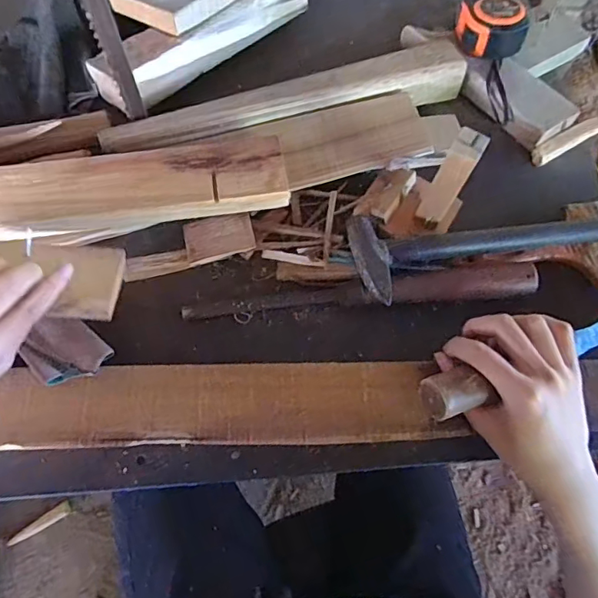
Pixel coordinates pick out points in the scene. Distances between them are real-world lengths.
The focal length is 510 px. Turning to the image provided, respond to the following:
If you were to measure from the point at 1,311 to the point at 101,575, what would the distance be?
0.87 metres

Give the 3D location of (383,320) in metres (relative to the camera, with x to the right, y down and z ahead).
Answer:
(0.073, 0.019, 0.442)

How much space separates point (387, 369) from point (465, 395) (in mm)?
70

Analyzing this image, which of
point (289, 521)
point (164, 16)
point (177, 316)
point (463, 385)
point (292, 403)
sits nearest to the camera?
point (463, 385)

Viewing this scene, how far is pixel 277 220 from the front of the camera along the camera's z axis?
467 millimetres

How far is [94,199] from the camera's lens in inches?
16.45

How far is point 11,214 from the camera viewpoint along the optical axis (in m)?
0.41

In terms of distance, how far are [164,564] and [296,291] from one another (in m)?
0.35

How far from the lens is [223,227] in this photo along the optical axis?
1.481 ft

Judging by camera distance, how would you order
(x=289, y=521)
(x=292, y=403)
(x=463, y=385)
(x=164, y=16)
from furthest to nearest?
(x=289, y=521) → (x=164, y=16) → (x=292, y=403) → (x=463, y=385)

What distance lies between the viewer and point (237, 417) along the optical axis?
0.38 metres

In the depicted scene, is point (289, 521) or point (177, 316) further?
point (289, 521)

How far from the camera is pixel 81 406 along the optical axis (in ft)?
1.22

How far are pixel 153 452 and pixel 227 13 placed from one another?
43.8 centimetres

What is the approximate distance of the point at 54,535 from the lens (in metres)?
1.00

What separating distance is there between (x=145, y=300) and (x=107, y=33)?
0.682 ft

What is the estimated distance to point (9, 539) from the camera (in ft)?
3.27

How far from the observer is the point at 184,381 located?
383mm

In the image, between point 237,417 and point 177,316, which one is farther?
point 177,316

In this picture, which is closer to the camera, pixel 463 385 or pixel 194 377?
pixel 463 385

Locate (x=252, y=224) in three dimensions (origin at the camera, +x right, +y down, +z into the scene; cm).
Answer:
(-4.3, -6.9, 46.8)

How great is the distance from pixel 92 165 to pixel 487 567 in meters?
1.07

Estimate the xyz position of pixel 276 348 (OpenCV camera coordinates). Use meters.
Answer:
(-0.019, 0.041, 0.425)
